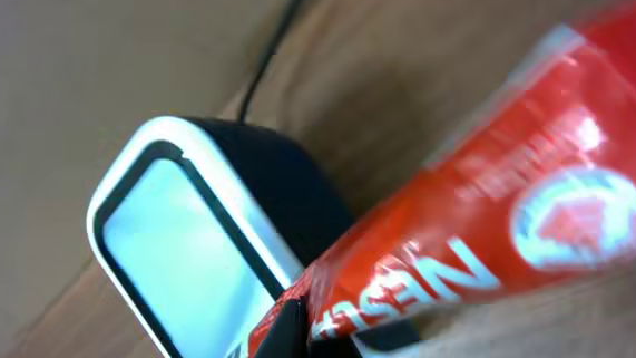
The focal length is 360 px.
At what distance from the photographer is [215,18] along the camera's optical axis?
0.613ft

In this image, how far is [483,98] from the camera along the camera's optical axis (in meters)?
0.15

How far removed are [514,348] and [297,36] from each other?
0.18 metres

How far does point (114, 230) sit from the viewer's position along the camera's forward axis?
0.15m

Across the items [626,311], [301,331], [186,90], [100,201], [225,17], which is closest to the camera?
[301,331]

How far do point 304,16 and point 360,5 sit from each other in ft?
0.12

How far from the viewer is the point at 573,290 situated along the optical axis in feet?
0.43

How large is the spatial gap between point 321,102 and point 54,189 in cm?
19.0

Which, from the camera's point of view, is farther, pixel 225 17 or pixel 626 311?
pixel 225 17

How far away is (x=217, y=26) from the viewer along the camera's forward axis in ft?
0.63

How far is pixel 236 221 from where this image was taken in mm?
118

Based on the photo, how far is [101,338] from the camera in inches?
13.08

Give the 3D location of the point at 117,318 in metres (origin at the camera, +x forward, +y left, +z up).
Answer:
(0.316, 0.180, -0.125)

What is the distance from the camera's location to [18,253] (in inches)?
11.38

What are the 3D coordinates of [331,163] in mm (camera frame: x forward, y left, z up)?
(192, -7, 8)

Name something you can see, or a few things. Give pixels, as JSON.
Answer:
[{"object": "packet", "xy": [479, 240]}]

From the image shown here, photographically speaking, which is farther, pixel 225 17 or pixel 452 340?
pixel 225 17

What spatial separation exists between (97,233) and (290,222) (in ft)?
0.29
